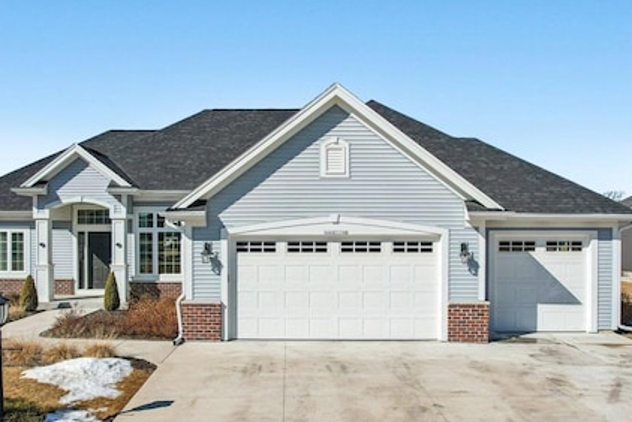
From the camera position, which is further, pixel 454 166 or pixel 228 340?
pixel 454 166

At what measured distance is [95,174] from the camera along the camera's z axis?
18.8m

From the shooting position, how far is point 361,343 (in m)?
13.1

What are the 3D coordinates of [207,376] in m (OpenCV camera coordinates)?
(-1.99, 3.03, 10.22)

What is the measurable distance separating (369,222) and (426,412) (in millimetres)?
5659

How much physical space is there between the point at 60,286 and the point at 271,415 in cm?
1440

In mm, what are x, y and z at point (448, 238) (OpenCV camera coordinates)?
(3089, 655, 13414)

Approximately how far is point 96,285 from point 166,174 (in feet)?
16.1

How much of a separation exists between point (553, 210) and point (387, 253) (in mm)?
4482

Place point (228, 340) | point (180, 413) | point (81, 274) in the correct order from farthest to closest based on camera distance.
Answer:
point (81, 274) → point (228, 340) → point (180, 413)

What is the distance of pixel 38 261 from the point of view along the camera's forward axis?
1881 cm

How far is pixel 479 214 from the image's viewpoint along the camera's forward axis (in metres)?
13.2

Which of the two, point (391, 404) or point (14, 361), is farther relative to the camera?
point (14, 361)

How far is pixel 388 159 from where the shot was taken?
13463mm

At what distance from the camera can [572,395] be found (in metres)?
9.38

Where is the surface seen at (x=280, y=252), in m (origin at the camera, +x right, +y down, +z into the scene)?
(-0.84, 0.98, 13.47)

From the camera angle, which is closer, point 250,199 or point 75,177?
point 250,199

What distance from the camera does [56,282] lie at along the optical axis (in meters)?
19.8

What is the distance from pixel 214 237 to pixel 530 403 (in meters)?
7.57

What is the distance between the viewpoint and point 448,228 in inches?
529

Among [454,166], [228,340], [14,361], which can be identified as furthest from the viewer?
[454,166]

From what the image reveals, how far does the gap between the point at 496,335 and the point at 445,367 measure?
3.64 m

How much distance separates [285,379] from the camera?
1010cm
